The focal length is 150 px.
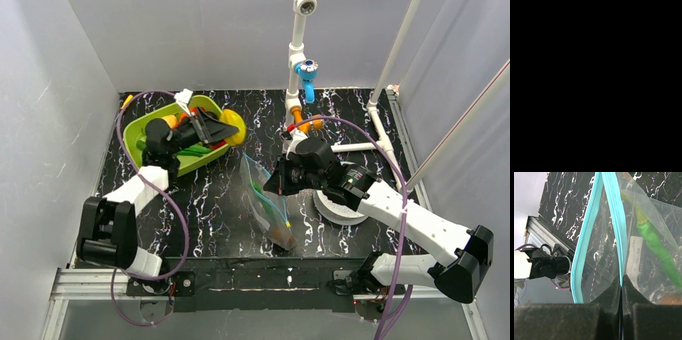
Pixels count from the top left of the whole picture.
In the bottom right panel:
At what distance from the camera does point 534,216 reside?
2.315 ft

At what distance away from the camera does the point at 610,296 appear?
0.09 meters

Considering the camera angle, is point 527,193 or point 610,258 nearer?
point 610,258

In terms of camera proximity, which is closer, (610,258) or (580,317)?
(580,317)

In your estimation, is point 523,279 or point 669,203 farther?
point 523,279

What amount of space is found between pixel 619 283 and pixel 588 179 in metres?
0.44

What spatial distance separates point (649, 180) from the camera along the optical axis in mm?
340

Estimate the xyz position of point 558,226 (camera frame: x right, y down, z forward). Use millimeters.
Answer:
(-142, -109, 589)

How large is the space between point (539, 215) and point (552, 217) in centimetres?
9.8

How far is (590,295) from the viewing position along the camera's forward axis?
0.49 m

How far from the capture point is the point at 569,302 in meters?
0.56

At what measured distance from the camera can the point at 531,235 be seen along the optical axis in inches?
28.47

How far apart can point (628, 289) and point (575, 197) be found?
47.9 centimetres

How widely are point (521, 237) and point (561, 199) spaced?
303 mm

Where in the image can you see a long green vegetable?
(664,260)

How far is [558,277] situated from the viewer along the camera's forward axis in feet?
1.96

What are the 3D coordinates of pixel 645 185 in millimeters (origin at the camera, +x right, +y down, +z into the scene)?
(113, -168, 347)

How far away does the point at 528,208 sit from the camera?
69.3 centimetres
